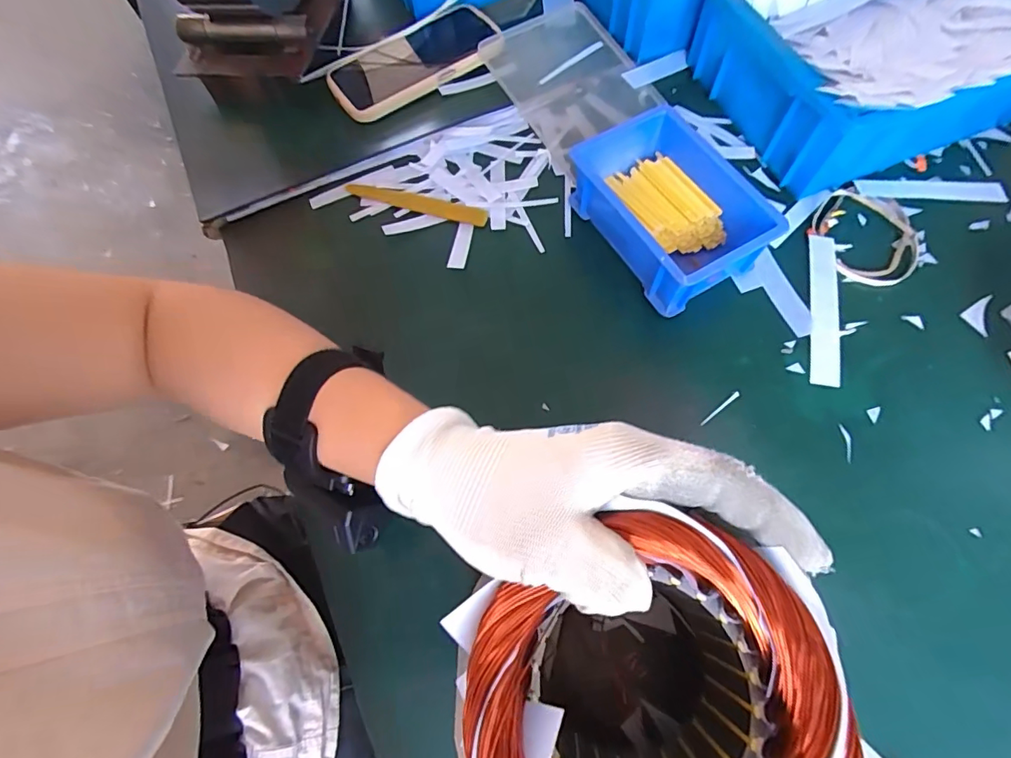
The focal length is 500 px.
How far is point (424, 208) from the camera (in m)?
0.432
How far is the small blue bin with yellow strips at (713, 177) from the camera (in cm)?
38.6
